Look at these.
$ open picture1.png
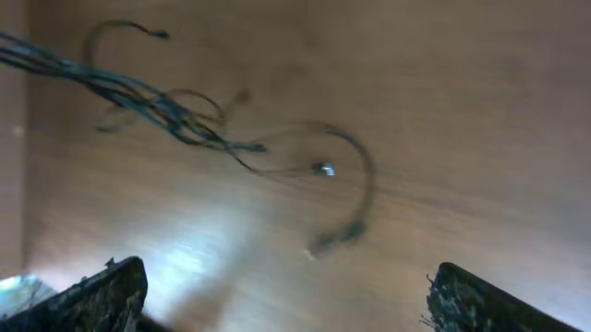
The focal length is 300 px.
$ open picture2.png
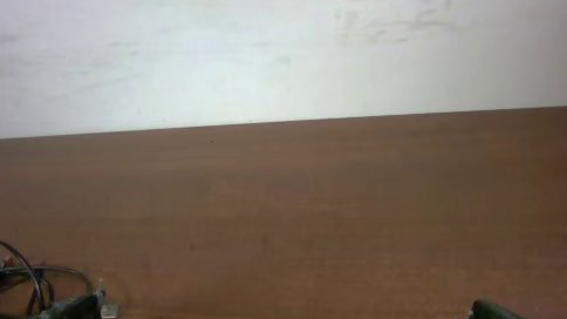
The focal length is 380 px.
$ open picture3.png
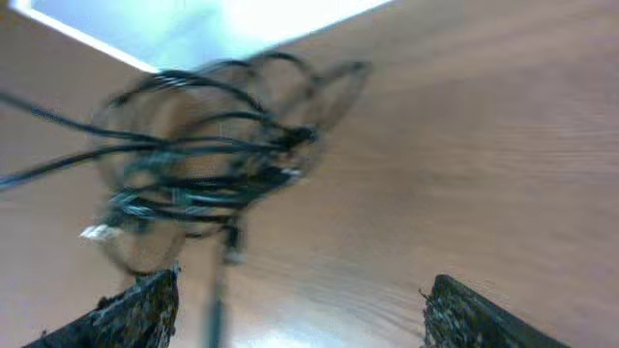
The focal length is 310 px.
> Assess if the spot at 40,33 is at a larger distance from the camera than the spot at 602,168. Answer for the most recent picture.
Yes.
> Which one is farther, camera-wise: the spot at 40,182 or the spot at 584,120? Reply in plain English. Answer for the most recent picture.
The spot at 40,182 sits farther back.
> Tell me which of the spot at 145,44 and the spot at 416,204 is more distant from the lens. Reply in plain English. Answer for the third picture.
The spot at 145,44 is farther.
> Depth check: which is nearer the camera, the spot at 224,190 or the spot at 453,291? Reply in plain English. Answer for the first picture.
Pretty sure it's the spot at 453,291.
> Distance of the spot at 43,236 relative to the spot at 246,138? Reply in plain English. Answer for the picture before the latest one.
I get 291 millimetres.
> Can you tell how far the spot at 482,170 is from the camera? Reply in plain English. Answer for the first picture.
Roughly 296 millimetres.
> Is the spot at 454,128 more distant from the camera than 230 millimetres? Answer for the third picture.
Yes.
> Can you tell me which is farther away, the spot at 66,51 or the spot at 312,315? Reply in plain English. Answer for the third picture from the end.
The spot at 66,51 is farther.
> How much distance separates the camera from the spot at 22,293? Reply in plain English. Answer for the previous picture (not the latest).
344 millimetres, roughly.
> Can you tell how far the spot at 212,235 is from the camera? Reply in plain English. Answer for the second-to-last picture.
Roughly 387 millimetres.
